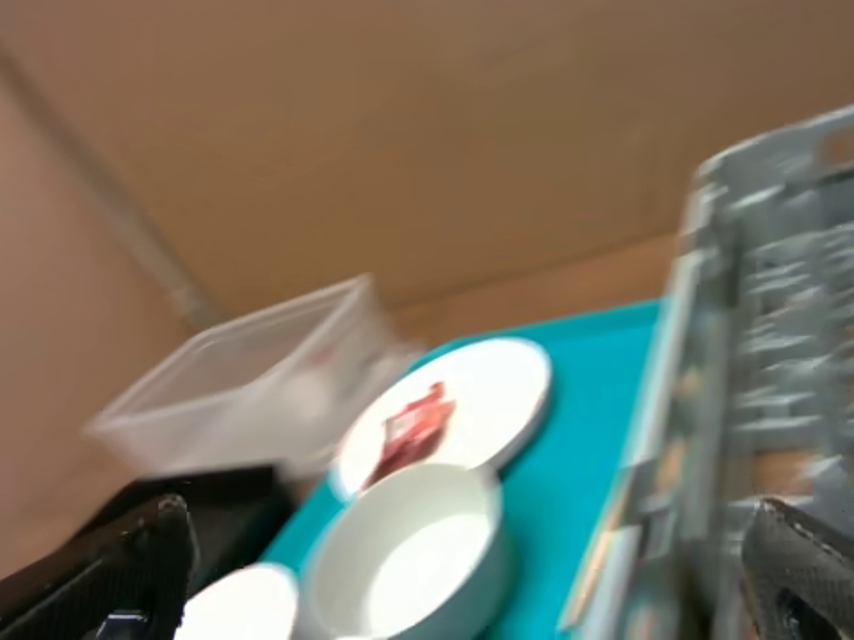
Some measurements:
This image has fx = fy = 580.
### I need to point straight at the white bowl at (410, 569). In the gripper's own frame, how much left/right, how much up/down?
The gripper should go 3.6 cm to the left and 21.6 cm down.

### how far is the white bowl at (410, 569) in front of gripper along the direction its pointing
Close to 18.4 cm.

